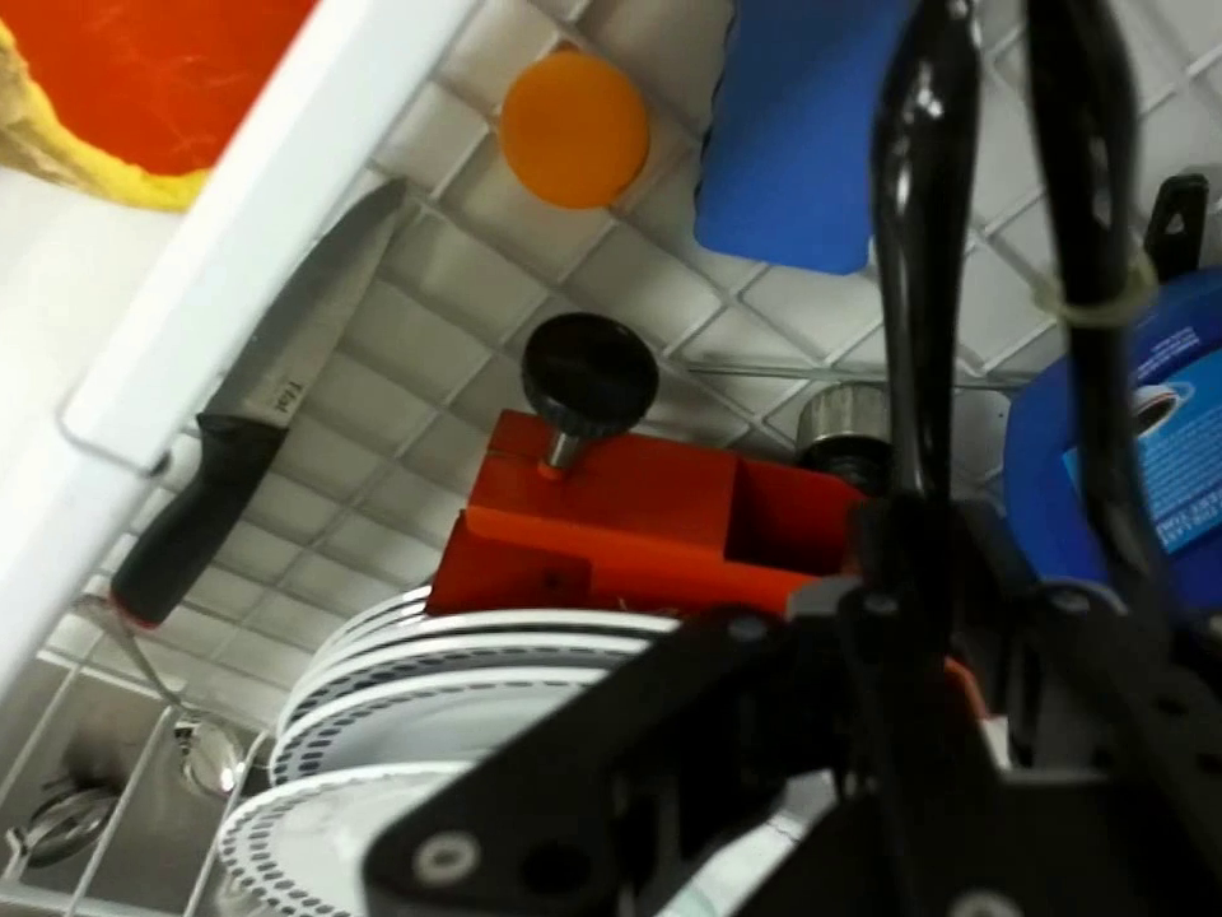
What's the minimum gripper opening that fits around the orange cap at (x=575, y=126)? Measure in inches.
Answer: 1.6 inches
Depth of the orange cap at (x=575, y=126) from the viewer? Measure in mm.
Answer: 252 millimeters
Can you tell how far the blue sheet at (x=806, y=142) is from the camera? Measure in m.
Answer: 0.241 meters
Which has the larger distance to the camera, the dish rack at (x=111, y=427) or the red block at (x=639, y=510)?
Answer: the red block
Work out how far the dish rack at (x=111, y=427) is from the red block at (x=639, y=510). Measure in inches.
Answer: 5.8 inches
